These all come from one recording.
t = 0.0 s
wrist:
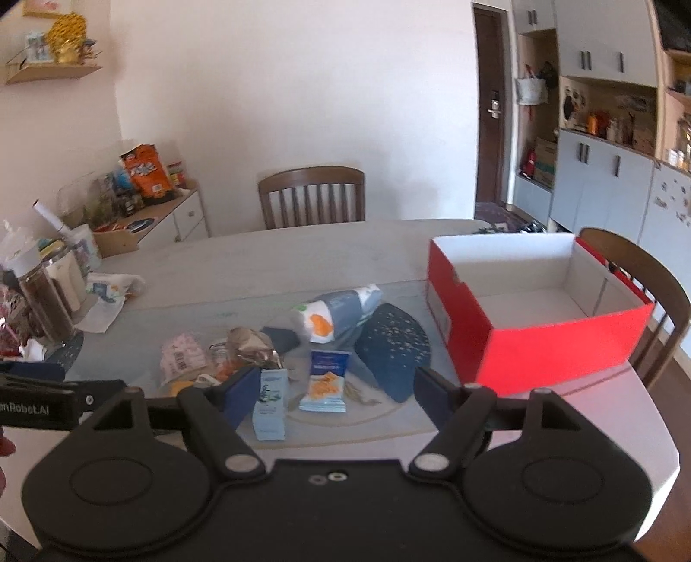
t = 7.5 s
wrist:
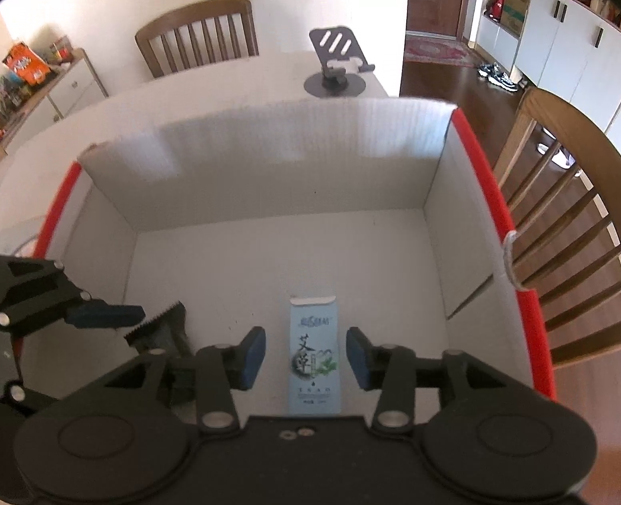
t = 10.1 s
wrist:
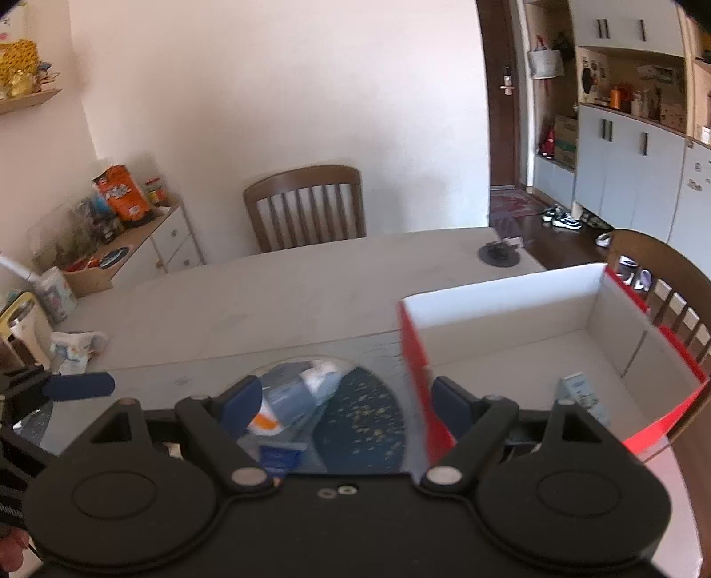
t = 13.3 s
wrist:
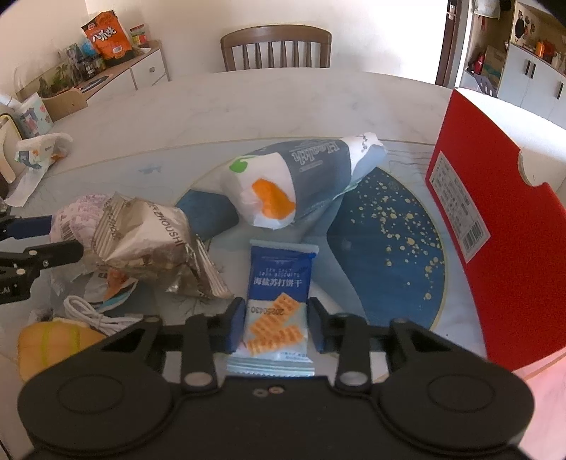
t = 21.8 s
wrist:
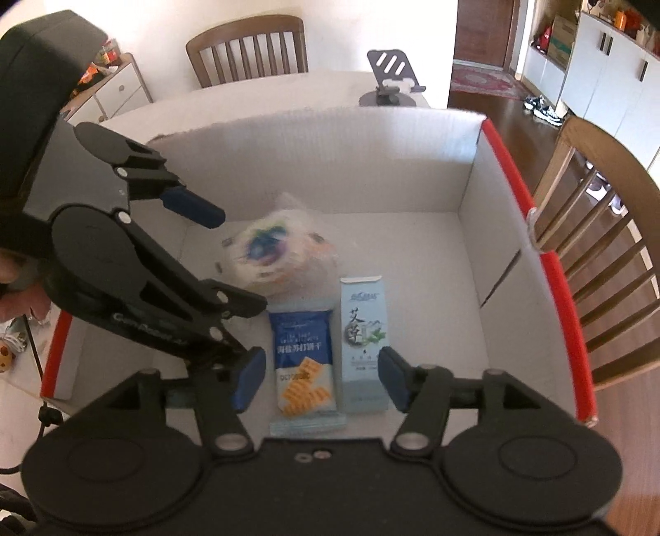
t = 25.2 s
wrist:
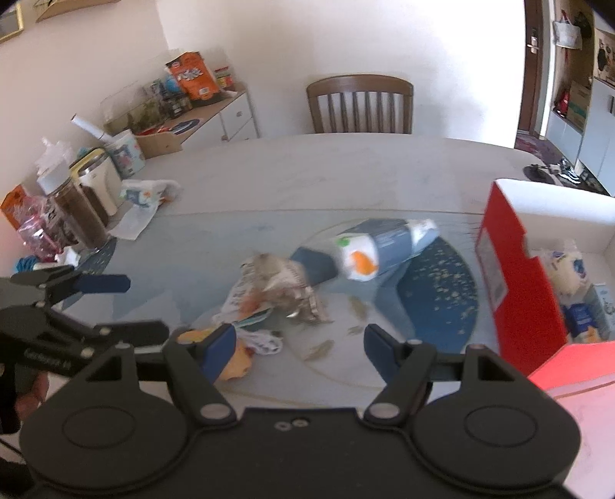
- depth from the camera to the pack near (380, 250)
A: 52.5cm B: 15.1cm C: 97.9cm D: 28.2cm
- D
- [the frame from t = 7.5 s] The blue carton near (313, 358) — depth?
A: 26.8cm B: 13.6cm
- B
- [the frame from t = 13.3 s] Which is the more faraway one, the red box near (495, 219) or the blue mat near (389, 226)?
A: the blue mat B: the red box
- A
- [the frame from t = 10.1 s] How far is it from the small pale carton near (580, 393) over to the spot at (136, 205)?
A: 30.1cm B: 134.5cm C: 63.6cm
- B
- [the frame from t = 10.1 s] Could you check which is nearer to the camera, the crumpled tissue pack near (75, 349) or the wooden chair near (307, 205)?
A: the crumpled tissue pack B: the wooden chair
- A
